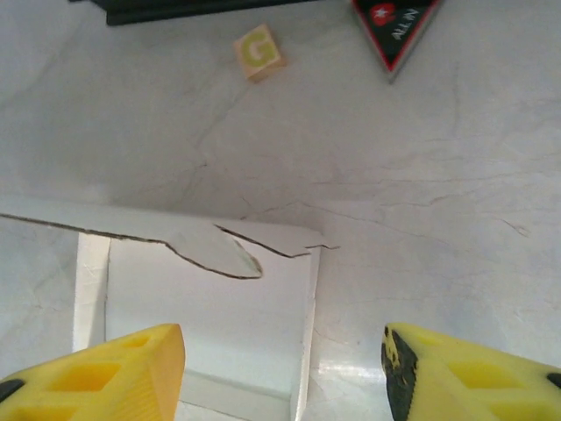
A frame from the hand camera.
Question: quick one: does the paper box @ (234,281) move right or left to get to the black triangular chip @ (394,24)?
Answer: right

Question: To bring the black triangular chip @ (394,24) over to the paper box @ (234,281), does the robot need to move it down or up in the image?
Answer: down

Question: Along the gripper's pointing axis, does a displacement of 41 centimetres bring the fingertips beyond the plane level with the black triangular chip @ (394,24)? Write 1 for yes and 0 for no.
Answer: 1

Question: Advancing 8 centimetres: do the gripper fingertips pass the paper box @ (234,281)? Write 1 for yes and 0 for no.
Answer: 0

